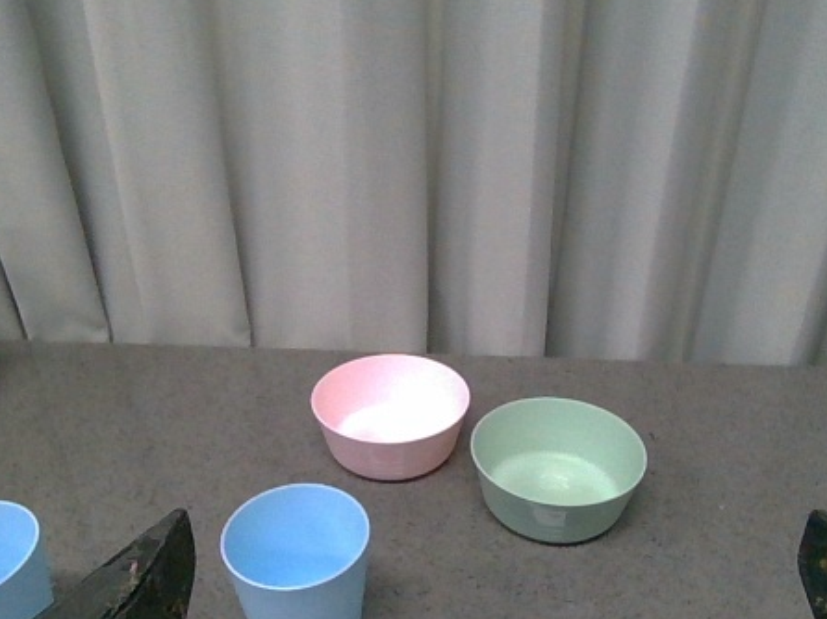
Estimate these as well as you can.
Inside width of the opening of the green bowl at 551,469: 0.114 m
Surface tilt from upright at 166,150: 6°
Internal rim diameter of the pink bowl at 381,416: 0.116 m
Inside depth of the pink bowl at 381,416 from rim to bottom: 0.046 m
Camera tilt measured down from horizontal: 26°
